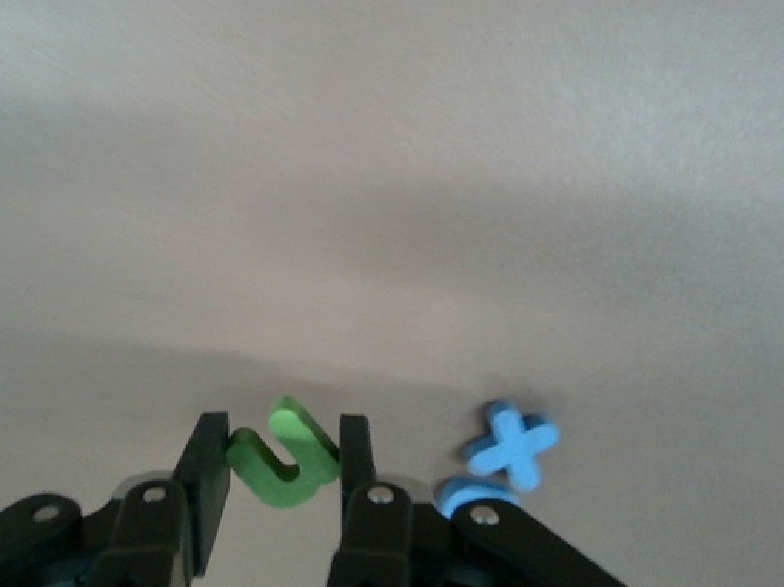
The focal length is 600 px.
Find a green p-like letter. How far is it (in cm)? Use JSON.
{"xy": [278, 484], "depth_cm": 15.2}
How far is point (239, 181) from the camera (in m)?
0.19
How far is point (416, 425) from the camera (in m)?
0.20
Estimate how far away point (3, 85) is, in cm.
18.2
